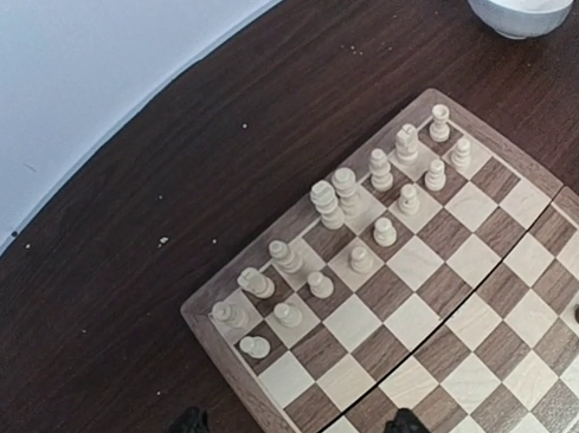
quick q: the spot at pixel 484,121 farther from cam than the spot at pixel 276,335? -> Yes
What is the distance between the camera and the spot at pixel 507,77? Answer in centimeters. -> 33.6 cm
How far off is the spot at pixel 507,77 from the spot at pixel 484,121? Answer in centimeters. -> 6.3 cm
is the spot at pixel 371,303 further away than 43 cm from cam -> No
Depth to the spot at pixel 356,123, please. Answer in centimeters. -> 36.0 cm
Looking at this photo, what's the depth of the spot at pixel 120,421? Answer in centimeters. -> 30.8 cm
How far is the spot at pixel 371,303 from the spot at pixel 458,364? Answer in centimeters. -> 7.5 cm
Calculate the distance from the spot at pixel 276,335 to the spot at pixel 120,421. Answer in centimeters. -> 17.9 cm
